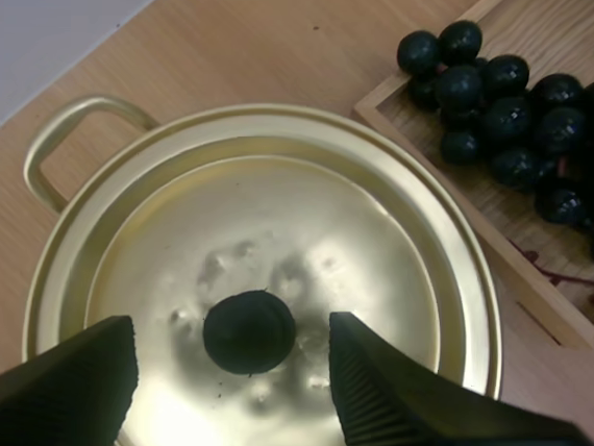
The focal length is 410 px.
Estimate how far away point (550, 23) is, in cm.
22.4
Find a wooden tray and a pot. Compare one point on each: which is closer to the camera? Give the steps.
Wooden tray: pixel (552, 25), depth ≈ 22.4 cm
Pot: pixel (293, 202), depth ≈ 15.6 cm
Comparison: 15.6 < 22.4
Answer: pot
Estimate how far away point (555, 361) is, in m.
0.204
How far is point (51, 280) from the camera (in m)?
0.152
